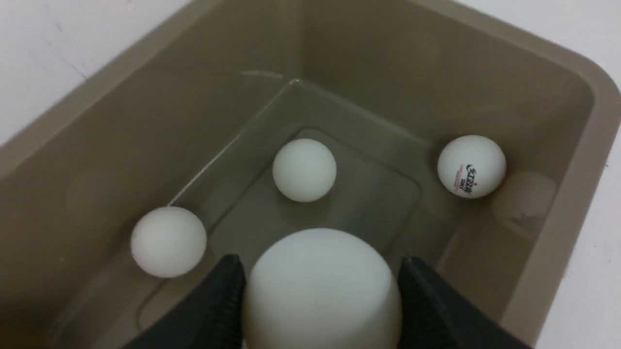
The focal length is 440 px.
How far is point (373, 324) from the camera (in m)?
0.10
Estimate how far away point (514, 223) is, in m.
0.22
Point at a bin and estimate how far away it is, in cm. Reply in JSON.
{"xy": [558, 208], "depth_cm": 19.3}
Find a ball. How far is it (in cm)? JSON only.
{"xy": [317, 295], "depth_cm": 9.8}
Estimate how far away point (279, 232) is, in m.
0.28
